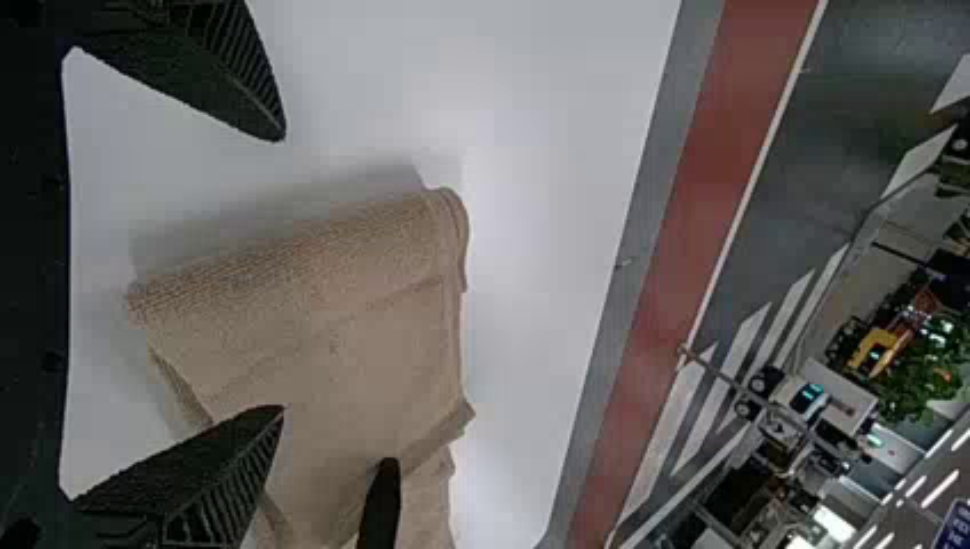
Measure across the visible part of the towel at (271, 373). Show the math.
True size ≈ 21.1 cm
Opposite edges: (167, 376), (458, 369)
Apparent size = √((458 − 167)² + (376 − 369)²) = 291 px
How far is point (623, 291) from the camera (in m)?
2.442
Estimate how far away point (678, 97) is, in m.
1.915
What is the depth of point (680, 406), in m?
4.234
